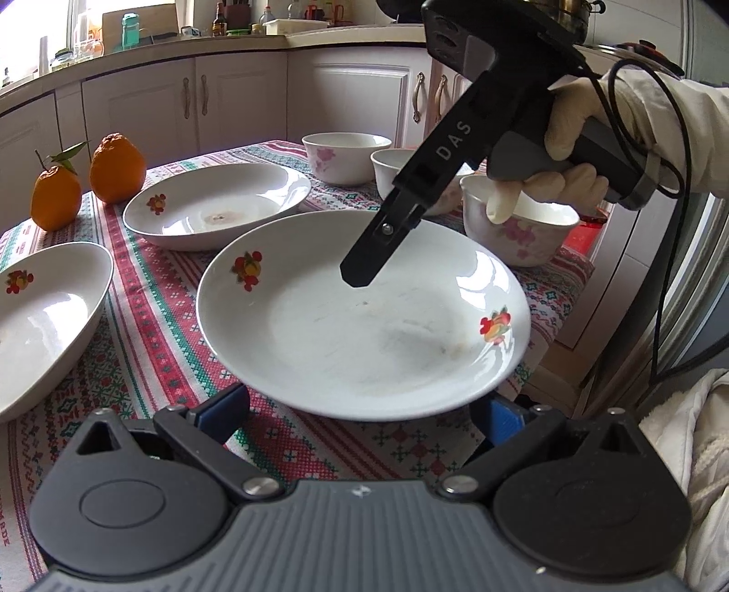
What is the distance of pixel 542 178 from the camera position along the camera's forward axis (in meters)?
0.168

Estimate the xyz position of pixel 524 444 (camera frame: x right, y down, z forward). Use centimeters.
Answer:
(4.1, 3.5, 7.3)

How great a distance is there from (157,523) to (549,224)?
267 millimetres

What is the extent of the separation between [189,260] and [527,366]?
254mm

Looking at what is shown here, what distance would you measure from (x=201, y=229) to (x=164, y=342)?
0.146 m

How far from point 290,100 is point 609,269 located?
1.216 meters

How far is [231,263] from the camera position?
192mm

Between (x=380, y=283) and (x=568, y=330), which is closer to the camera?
(x=380, y=283)

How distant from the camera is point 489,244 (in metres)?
0.256

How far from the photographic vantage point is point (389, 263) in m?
0.224

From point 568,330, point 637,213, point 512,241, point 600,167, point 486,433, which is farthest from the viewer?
point 568,330

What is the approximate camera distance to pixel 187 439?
2.94 inches

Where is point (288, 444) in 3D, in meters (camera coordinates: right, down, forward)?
(-0.032, 0.060, 0.137)

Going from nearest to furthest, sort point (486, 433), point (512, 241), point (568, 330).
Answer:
point (486, 433) → point (512, 241) → point (568, 330)

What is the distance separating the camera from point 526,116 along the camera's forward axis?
0.154 m

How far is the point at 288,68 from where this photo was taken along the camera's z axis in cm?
104.1

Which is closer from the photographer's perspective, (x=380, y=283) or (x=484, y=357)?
(x=484, y=357)

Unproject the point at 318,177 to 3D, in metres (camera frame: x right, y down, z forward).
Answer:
(-0.052, -0.156, 0.389)

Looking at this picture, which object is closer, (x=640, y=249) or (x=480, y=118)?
(x=480, y=118)

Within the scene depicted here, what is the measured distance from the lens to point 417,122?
828 millimetres

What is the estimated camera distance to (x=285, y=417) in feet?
0.487

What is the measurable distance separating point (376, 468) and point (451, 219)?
272 mm

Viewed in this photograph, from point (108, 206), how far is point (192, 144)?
781 mm
